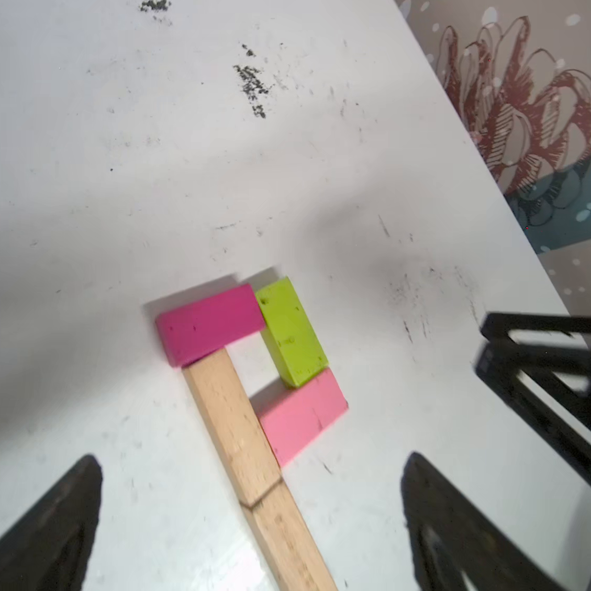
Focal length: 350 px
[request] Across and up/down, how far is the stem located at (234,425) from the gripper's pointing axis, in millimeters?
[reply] left 8; down 71
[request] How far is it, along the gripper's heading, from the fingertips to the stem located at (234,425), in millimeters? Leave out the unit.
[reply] 75
